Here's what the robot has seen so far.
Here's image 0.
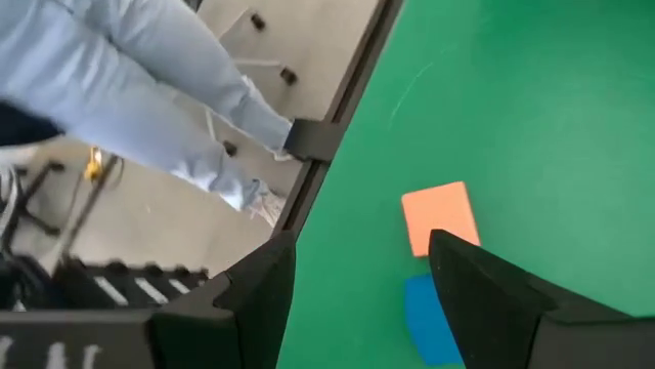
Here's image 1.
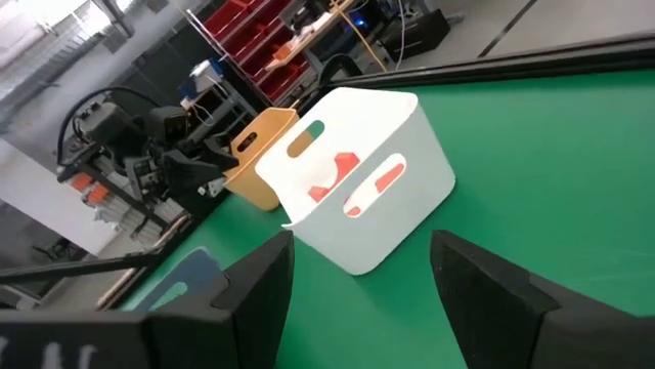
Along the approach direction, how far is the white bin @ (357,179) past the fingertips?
Roughly 11.9 cm ahead of the tips.
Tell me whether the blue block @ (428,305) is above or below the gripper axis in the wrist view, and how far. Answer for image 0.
Offset is 4.8 cm down.
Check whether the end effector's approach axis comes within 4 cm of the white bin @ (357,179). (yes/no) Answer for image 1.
yes
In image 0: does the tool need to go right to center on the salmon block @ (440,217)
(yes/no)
yes
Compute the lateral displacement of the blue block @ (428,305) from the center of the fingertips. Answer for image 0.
That's 3.5 cm right.
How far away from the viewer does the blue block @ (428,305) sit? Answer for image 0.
The depth is 15.1 cm.
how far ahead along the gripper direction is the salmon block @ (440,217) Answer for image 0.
About 4.8 cm, forward only.
